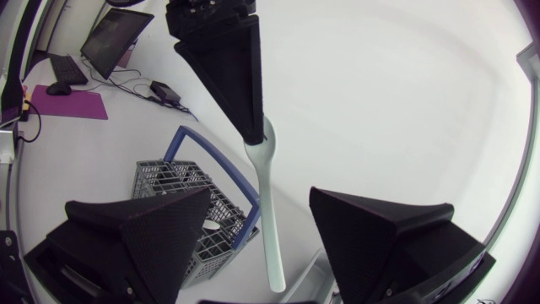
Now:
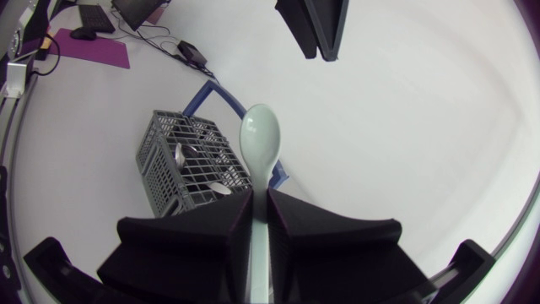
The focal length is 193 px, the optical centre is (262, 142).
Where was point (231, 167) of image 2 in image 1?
[218, 202]
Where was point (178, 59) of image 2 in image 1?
[152, 101]
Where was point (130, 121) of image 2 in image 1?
[117, 172]
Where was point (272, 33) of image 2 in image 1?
hidden
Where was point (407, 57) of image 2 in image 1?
[371, 54]
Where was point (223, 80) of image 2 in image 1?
[199, 114]
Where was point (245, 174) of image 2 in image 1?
[231, 206]
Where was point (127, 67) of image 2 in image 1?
[105, 118]
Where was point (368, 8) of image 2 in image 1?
[325, 16]
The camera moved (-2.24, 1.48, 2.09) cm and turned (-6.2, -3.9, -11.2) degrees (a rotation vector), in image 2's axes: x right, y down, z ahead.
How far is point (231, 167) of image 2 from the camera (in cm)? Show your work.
In image 1: (218, 202)
Lens distortion: small
Without the rotation = (218, 202) rotated by (6.2, 3.9, 11.2) degrees = (224, 171)
Parallax in x = 224 - 231 = -7 px, too small to triangulate
Estimated depth ≈ 33.2 cm
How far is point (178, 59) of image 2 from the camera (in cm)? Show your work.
In image 1: (152, 101)
Lens distortion: too large to triangulate
Estimated depth ≈ 89.7 cm
